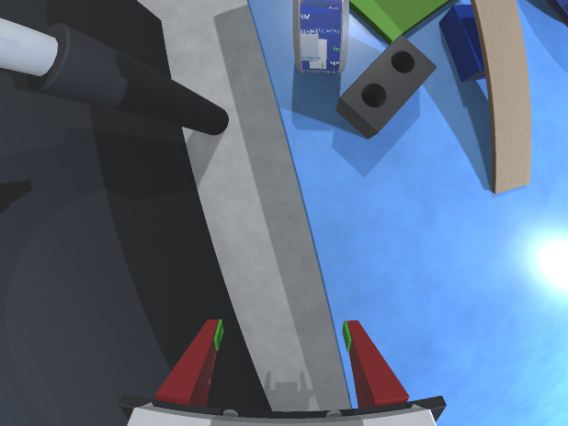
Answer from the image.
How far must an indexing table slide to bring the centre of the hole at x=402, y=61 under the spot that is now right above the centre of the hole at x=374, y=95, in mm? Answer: 35
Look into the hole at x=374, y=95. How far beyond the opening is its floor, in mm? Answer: 32
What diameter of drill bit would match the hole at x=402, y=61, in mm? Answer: 18
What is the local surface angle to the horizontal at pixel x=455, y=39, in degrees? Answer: 90
